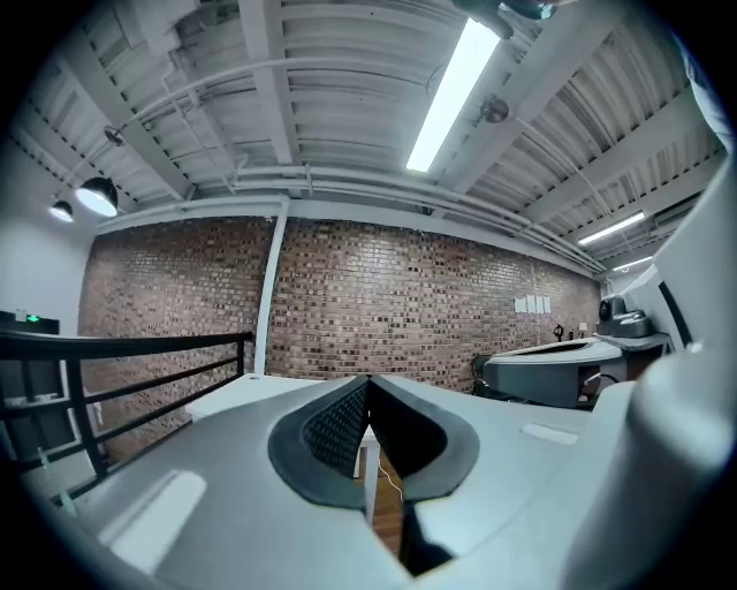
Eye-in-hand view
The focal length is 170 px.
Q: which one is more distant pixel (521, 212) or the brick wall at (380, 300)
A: pixel (521, 212)
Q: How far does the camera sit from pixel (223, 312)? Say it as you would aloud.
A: one hundred sixty-one centimetres
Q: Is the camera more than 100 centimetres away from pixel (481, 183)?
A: yep
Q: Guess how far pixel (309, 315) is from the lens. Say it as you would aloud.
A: one hundred seventy-six centimetres
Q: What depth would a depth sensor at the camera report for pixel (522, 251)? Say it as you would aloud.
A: two hundred forty-two centimetres
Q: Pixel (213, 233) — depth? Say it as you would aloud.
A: one hundred seventy-two centimetres
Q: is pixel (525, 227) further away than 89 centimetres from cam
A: yep
